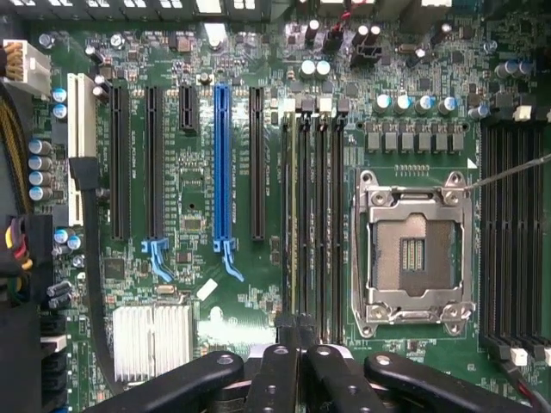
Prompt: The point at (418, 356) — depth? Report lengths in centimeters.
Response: Approximately 21.1 centimeters.

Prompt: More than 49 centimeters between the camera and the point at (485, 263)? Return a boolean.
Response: False

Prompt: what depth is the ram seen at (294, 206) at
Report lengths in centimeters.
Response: Approximately 20.5 centimeters.

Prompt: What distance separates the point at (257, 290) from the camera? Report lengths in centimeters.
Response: Approximately 20.7 centimeters.

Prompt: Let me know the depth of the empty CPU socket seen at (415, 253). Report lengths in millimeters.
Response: Approximately 208 millimeters.

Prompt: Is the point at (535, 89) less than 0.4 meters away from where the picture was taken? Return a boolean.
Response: True

